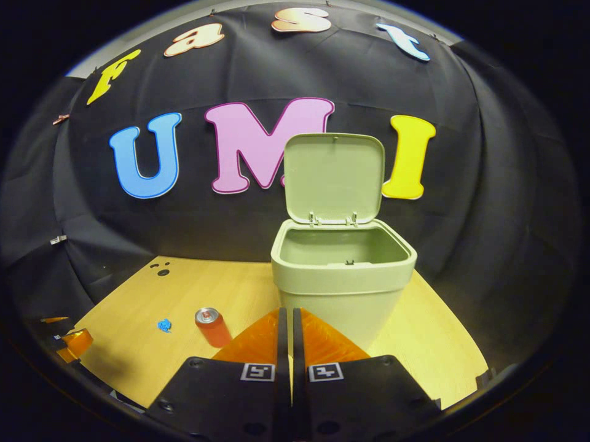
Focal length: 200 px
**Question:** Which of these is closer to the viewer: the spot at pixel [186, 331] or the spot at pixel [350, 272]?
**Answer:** spot at pixel [350, 272]

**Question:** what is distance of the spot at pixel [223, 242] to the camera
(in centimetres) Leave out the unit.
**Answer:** 65

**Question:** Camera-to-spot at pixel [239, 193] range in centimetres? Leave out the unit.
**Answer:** 56

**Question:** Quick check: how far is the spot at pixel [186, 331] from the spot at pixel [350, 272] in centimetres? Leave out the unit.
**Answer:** 44

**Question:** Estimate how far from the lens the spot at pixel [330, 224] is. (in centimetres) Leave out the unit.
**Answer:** 38

